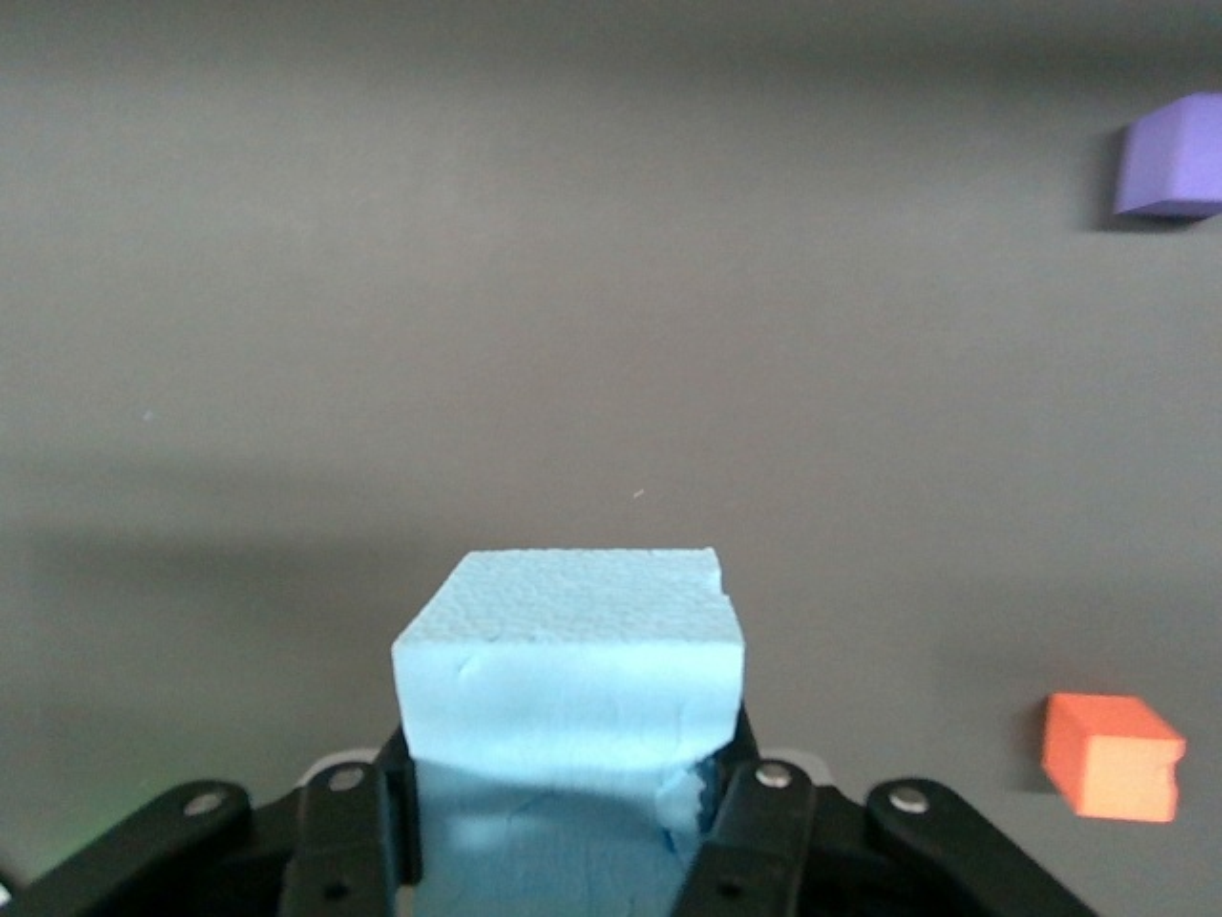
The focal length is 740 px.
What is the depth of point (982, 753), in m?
0.58
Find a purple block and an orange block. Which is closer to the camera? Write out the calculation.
Purple block: at (1173, 148), depth ≈ 44.6 cm
Orange block: at (1114, 753), depth ≈ 50.5 cm
Depths: 44.6 < 50.5
Closer: purple block
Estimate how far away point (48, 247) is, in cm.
61.1
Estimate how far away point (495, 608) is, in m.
0.13
